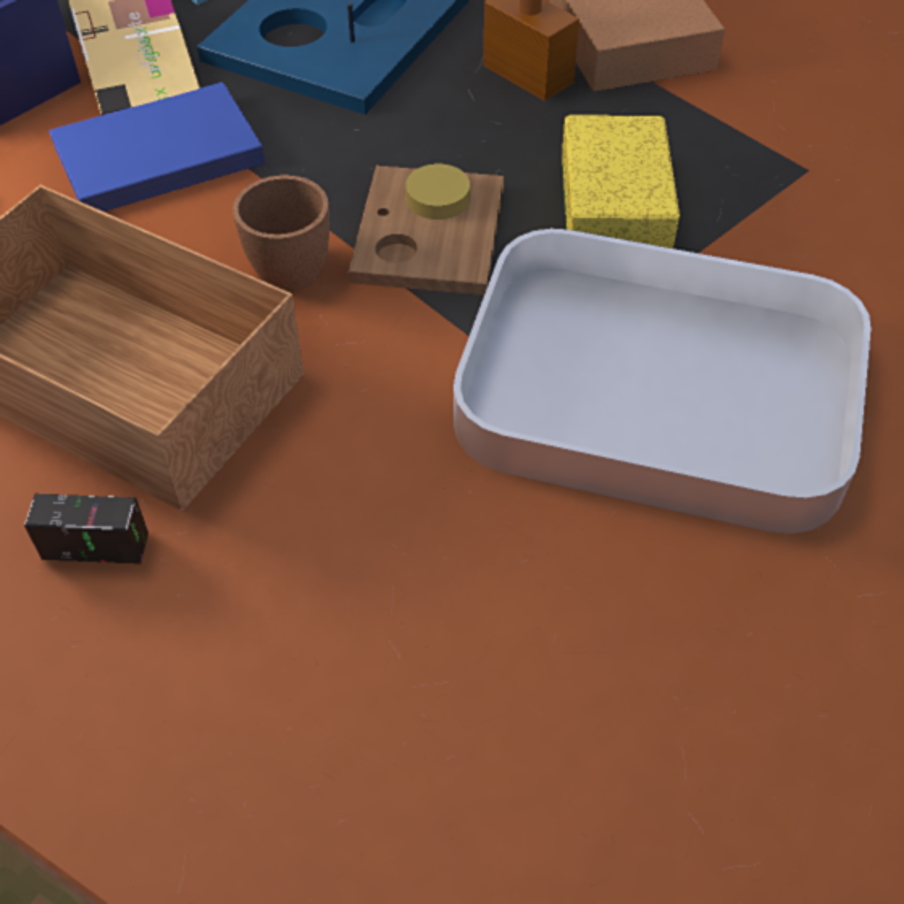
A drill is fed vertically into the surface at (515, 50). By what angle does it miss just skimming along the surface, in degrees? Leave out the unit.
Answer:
0
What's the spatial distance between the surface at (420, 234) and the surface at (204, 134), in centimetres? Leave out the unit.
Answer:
18.6
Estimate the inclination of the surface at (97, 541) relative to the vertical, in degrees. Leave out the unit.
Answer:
0
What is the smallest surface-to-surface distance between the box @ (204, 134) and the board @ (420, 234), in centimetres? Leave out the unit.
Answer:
8.2
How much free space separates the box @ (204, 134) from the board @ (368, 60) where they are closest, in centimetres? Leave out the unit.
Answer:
3.2
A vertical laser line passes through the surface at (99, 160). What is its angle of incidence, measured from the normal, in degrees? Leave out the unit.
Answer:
0
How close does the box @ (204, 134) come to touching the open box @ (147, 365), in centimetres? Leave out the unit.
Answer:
4.7
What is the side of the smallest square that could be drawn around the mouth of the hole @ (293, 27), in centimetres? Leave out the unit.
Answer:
5.4
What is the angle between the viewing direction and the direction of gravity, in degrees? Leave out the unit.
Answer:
38
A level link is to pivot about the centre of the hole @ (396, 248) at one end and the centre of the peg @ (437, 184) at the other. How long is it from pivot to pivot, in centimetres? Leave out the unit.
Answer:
5.7
